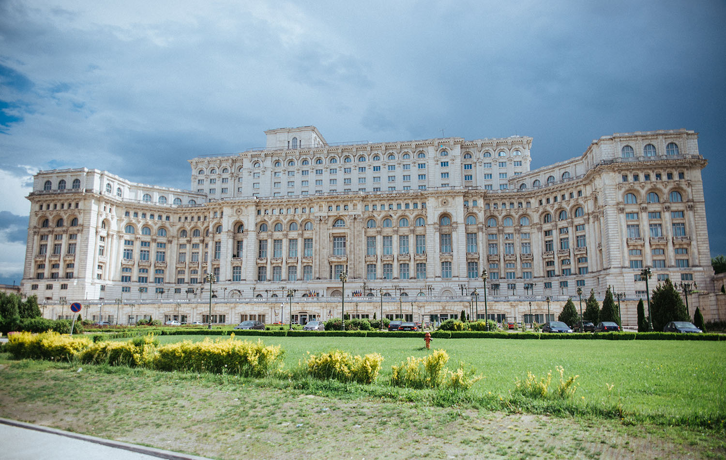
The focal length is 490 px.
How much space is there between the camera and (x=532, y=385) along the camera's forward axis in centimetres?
1371

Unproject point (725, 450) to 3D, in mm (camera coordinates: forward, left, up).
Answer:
(9617, -7183, -4360)

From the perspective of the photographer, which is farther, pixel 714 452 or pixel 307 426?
pixel 307 426

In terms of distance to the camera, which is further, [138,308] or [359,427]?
[138,308]

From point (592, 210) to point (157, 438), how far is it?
79921 mm

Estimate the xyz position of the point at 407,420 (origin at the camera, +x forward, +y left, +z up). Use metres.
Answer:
(12.03, -1.11, -4.70)

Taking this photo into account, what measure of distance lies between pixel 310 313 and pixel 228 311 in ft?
42.8

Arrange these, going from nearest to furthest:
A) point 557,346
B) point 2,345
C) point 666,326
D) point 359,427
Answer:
point 359,427, point 2,345, point 557,346, point 666,326

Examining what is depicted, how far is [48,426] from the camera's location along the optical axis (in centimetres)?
1202

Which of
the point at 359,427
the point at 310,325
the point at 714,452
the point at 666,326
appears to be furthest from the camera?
the point at 310,325

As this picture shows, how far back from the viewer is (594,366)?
19875 millimetres

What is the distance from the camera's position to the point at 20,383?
54.5 feet

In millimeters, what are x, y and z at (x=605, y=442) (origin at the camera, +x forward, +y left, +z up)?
(10211, -5093, -4467)

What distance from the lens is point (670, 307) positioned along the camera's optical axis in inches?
1960

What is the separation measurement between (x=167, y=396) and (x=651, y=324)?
164ft

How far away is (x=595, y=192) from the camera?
255 feet

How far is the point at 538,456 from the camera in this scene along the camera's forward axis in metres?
9.70

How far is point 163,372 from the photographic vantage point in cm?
1847

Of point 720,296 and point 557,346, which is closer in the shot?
point 557,346

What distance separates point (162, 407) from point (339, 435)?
559 cm

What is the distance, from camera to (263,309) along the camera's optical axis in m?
74.9

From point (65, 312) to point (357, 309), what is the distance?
157ft

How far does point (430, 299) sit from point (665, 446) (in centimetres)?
6173
